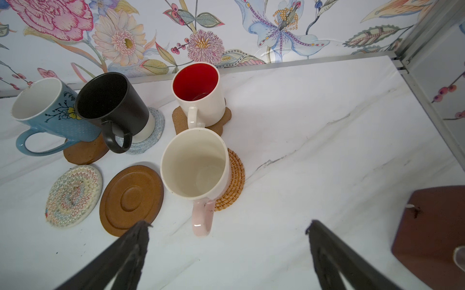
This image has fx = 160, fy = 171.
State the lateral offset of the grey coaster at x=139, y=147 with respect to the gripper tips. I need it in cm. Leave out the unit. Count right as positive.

-17.8

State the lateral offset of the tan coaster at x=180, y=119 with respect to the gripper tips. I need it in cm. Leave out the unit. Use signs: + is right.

-10.2

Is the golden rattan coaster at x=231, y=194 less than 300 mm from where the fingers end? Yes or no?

Yes.

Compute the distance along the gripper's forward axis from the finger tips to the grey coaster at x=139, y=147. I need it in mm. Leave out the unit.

221

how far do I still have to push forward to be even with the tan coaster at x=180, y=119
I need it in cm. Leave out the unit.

26.0

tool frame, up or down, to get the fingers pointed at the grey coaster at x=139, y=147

down

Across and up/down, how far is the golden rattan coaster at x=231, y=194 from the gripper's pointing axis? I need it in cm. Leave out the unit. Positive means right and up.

0.5, -10.7

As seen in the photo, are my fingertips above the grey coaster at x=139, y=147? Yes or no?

No.

